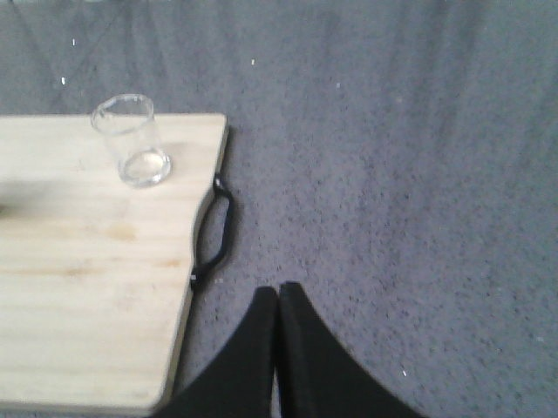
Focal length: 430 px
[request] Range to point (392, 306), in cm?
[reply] 29.4 cm
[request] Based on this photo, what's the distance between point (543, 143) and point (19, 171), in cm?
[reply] 48.6 cm
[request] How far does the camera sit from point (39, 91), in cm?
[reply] 51.6 cm
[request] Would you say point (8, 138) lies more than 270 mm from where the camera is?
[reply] yes
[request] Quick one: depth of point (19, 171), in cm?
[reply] 39.0 cm
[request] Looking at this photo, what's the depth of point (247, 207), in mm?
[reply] 367 mm
